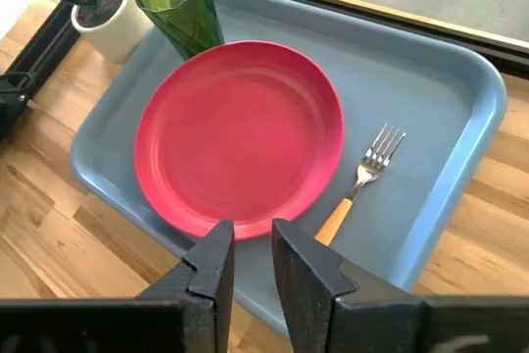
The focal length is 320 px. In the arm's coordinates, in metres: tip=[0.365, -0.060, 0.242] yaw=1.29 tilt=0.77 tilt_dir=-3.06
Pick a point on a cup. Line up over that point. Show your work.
Cup: pixel (183, 18)
Going straight down, the gripper lands at: (315, 274)
Offset right in the image ≈ -0.112 m
Offset up in the image ≈ 0.281 m
Image right, in the arm's axes = (cos(yaw), sin(yaw)) = (cos(1.29), sin(1.29)) = (0.277, 0.961)
Image up, in the arm's axes = (-sin(yaw), cos(yaw)) = (-0.961, 0.277)
Move = offset right * image right + offset up * image up = -0.112 * (0.277, 0.961) + 0.281 * (-0.961, 0.277) = (-0.301, -0.030) m
New position = tip + move = (0.365, -0.060) + (-0.301, -0.030) = (0.064, -0.090) m
Distance to move = sqrt((-0.301)^2 + (-0.030)^2) = 0.302 m
Lined up before moving (within 0.02 m)? 0.302 >= 0.02, so no
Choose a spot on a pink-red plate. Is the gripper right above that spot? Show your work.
Pink-red plate: pixel (240, 141)
Going straight down, the gripper lands at: (315, 274)
Offset right in the image ≈ -0.074 m
Offset up in the image ≈ 0.159 m
Image right, in the arm's axes = (cos(yaw), sin(yaw)) = (cos(1.29), sin(1.29)) = (0.277, 0.961)
Image up, in the arm's axes = (-sin(yaw), cos(yaw)) = (-0.961, 0.277)
Move = offset right * image right + offset up * image up = -0.074 * (0.277, 0.961) + 0.159 * (-0.961, 0.277) = (-0.173, -0.027) m
New position = tip + move = (0.365, -0.060) + (-0.173, -0.027) = (0.192, -0.087) m
Distance to move = sqrt((-0.173)^2 + (-0.027)^2) = 0.175 m
Lined up (within 0.02 m)? 0.175 >= 0.02, so no
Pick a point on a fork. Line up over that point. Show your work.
Fork: pixel (374, 162)
Going straight down, the gripper lands at: (315, 274)
Offset right in the image ≈ 0.075 m
Offset up in the image ≈ 0.115 m
Image right, in the arm's axes = (cos(yaw), sin(yaw)) = (cos(1.29), sin(1.29)) = (0.277, 0.961)
Image up, in the arm's axes = (-sin(yaw), cos(yaw)) = (-0.961, 0.277)
Move = offset right * image right + offset up * image up = 0.075 * (0.277, 0.961) + 0.115 * (-0.961, 0.277) = (-0.090, 0.104) m
New position = tip + move = (0.365, -0.060) + (-0.090, 0.104) = (0.275, 0.044) m
Distance to move = sqrt((-0.090)^2 + 0.104^2) = 0.138 m
Lined up before moving (within 0.02 m)? 0.138 >= 0.02, so no
